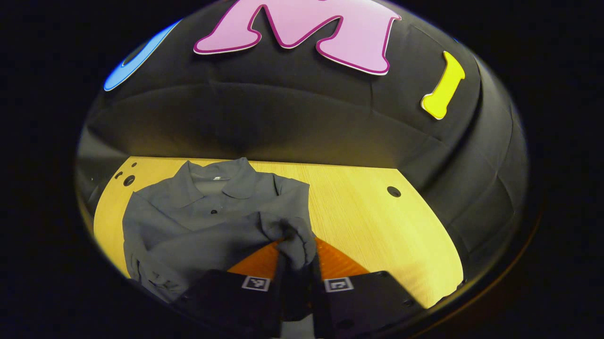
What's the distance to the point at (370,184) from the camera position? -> The distance between the lens and the point at (370,184) is 41.3 cm.
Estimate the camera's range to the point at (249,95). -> The distance from the camera to the point at (249,95) is 23.1 cm.
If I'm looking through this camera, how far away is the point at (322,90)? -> Measured from the camera, the point at (322,90) is 24.0 cm away.
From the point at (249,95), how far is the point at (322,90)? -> Going straight from the point at (249,95) to the point at (322,90) covers 13.6 cm.
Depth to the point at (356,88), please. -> In camera coordinates, the point at (356,88) has a depth of 23.6 cm.
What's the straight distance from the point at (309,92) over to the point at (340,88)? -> The distance from the point at (309,92) to the point at (340,88) is 6.0 cm.
